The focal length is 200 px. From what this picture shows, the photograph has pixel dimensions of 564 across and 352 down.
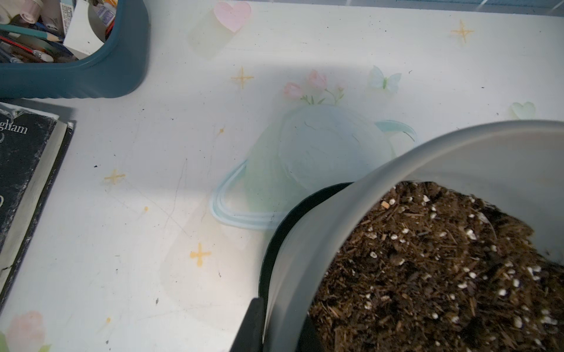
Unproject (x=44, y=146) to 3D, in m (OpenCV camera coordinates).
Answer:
(-0.252, -0.044, 0.216)

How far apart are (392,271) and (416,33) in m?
0.33

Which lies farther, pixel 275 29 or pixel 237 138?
pixel 275 29

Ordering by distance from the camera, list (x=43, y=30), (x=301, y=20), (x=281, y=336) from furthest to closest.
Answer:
(x=301, y=20) > (x=43, y=30) > (x=281, y=336)

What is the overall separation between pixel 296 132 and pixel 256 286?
18.0 cm

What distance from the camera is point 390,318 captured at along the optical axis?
0.492 feet

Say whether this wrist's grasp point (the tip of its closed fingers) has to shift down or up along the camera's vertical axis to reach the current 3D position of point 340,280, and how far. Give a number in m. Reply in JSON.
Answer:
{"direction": "down", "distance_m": 0.020}

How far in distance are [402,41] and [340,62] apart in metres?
0.10

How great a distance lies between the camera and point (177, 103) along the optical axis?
25.4 centimetres

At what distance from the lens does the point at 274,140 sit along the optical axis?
0.25 metres

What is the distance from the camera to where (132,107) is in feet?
0.82

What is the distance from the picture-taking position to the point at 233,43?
0.27m

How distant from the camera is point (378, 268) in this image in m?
0.16

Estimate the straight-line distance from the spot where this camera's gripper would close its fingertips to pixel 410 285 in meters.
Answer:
0.12

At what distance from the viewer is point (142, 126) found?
0.25 m

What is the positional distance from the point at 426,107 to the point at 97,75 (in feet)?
1.31

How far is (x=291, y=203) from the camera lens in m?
0.24

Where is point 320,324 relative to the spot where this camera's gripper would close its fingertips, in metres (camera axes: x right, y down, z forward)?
(0.034, 0.046, 0.054)

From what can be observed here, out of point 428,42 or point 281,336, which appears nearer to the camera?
point 281,336

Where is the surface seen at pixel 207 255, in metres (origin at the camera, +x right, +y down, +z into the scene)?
(-0.077, 0.072, 0.225)

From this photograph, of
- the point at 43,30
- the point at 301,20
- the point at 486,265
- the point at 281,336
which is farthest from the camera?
the point at 301,20

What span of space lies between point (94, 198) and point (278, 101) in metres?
0.25

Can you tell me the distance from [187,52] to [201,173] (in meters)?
0.16

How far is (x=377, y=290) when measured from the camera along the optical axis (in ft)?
0.51

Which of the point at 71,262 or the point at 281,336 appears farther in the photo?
the point at 71,262

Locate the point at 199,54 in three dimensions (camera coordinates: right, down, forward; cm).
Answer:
(-10.4, -17.0, 26.7)

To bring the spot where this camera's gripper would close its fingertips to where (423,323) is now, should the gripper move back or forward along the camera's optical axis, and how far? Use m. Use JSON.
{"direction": "forward", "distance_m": 0.053}
